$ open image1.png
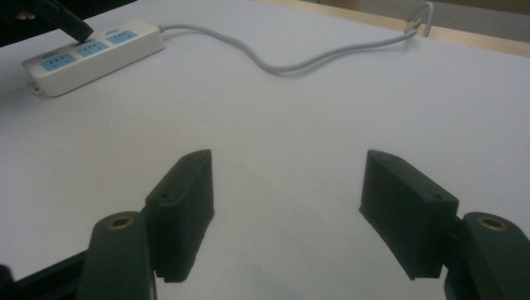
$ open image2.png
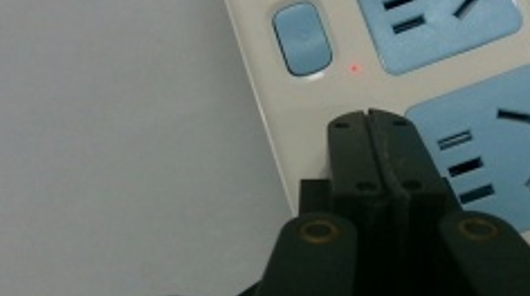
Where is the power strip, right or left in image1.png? Left.
